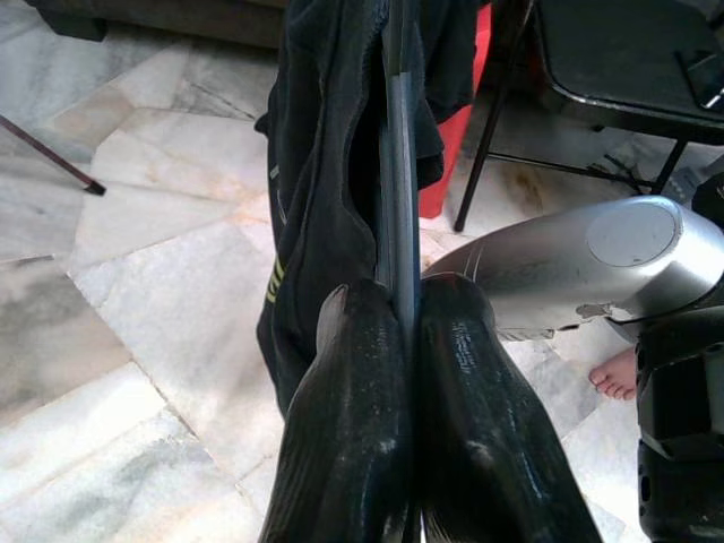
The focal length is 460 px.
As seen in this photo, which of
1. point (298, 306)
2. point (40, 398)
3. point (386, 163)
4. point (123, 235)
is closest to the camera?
point (386, 163)

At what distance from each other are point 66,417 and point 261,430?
329 millimetres

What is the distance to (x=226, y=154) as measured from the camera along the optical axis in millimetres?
1088

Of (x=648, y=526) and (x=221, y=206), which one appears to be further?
(x=221, y=206)

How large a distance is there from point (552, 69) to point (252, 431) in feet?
2.654

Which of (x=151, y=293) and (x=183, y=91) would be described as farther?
(x=183, y=91)

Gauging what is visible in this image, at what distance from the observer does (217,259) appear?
37.68 inches

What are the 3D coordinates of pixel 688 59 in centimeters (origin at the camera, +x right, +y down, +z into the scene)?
(57.7, -38.1, 82.3)

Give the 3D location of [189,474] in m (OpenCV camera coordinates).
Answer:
(-0.299, 0.343, 0.765)

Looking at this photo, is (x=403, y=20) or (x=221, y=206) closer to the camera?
(x=403, y=20)

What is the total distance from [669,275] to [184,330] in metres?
0.809

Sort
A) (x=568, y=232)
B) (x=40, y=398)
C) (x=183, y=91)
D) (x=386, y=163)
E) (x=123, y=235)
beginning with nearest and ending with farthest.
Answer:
1. (x=386, y=163)
2. (x=568, y=232)
3. (x=40, y=398)
4. (x=123, y=235)
5. (x=183, y=91)

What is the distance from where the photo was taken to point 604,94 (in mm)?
749

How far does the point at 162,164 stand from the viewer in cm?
104.2

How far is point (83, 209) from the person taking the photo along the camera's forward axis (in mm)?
956

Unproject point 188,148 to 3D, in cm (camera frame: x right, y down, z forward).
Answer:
(-42.2, -28.7, 107.5)

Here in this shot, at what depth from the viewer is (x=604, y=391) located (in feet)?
2.981

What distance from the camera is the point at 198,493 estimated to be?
75.4 cm

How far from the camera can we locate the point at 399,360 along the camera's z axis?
6.8 centimetres

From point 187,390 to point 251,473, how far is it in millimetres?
187

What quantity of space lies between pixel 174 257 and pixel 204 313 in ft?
0.471

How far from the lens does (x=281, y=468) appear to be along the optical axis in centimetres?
6.0

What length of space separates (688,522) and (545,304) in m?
0.155
